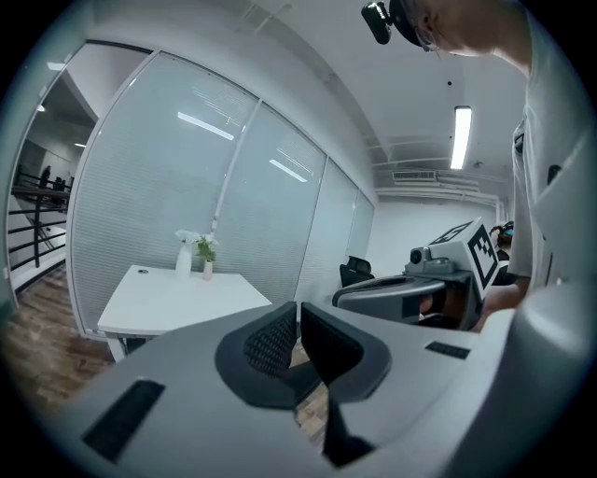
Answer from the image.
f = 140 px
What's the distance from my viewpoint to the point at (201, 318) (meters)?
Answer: 0.443 m
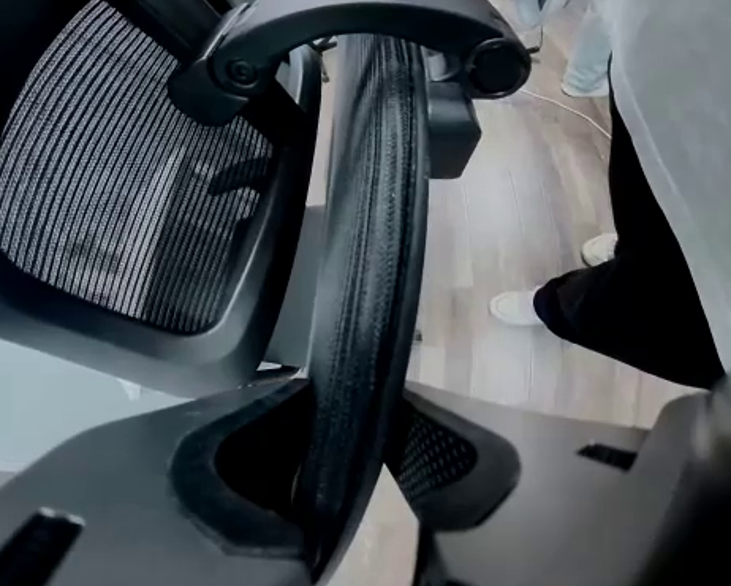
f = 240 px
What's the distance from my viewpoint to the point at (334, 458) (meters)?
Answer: 0.081 m
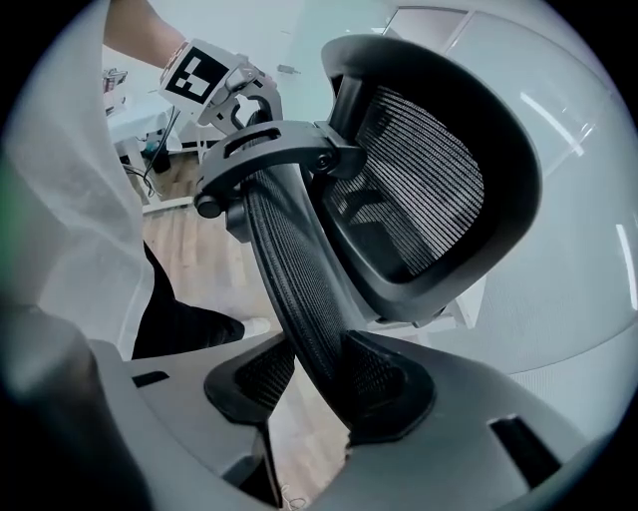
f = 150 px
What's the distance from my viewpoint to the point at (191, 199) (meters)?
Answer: 0.894 m
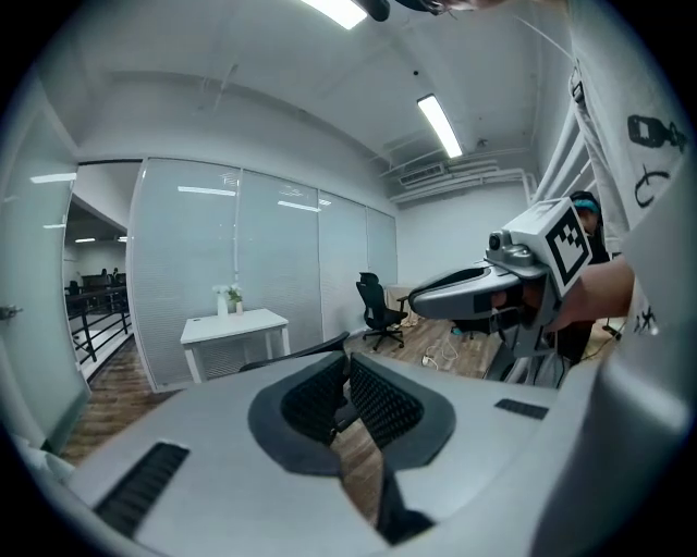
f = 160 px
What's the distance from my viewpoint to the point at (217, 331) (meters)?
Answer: 0.912 m
